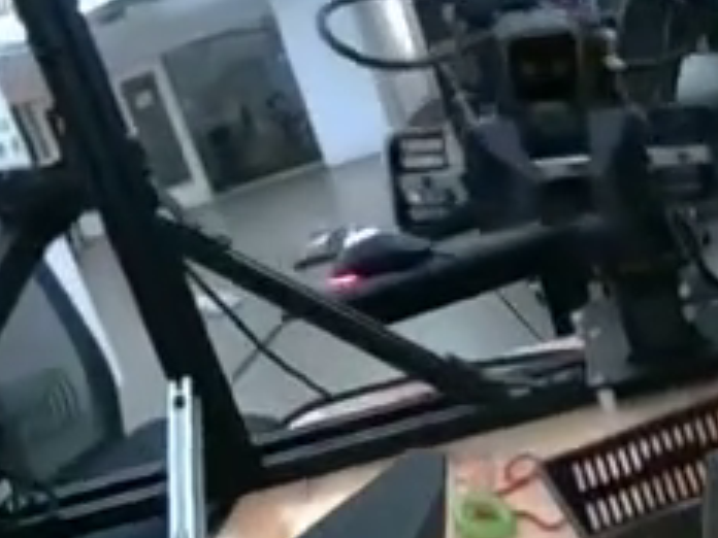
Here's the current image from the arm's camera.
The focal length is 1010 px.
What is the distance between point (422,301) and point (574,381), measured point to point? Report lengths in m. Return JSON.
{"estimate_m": 0.387}
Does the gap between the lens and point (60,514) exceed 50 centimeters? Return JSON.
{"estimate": true}
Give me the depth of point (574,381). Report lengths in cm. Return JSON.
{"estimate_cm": 75.7}
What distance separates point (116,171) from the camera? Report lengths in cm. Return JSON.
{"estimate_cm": 78.4}
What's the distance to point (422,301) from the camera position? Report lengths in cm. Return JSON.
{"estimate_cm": 113.0}
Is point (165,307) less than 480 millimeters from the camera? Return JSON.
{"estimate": false}
